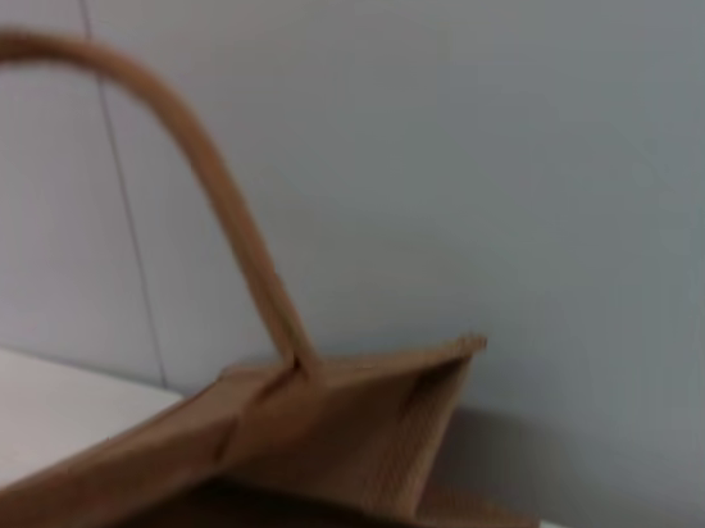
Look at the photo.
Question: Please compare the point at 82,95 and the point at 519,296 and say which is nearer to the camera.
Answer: the point at 519,296

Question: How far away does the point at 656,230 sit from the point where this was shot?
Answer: 0.318 m

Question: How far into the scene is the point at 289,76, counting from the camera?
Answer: 0.413 m

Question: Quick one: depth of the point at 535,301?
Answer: 0.363 m

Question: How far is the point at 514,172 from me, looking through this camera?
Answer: 0.349 m

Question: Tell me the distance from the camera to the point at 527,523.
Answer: 0.365 m

